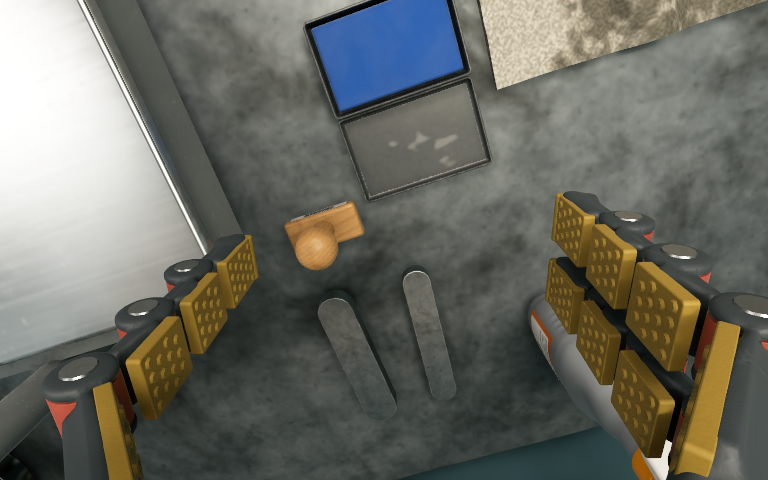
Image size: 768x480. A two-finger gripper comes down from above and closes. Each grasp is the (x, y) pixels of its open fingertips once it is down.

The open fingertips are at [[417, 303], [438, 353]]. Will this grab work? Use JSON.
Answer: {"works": false, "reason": "too_narrow"}

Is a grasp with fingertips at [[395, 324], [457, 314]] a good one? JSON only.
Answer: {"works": true}

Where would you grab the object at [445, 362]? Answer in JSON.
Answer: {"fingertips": [[405, 337], [453, 326]]}

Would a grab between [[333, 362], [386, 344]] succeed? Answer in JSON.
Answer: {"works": true}

